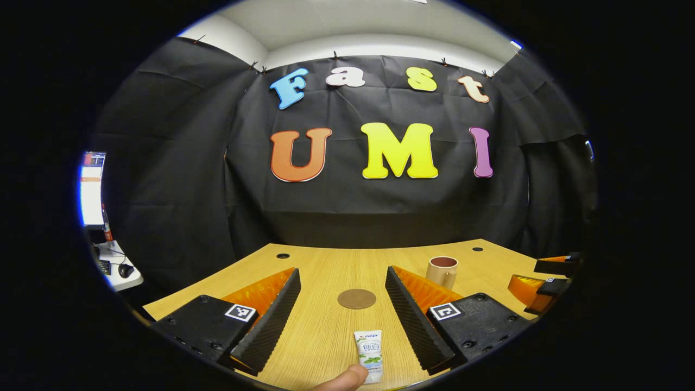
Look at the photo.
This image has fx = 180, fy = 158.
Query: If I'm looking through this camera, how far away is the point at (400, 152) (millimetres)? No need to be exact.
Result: about 740 millimeters
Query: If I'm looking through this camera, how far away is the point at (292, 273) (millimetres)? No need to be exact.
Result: about 134 millimeters
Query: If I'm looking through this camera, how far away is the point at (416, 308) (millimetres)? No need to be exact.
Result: about 77 millimeters
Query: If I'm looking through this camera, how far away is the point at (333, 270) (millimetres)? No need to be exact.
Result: about 504 millimeters
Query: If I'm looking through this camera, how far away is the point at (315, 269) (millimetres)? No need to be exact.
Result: about 506 millimeters
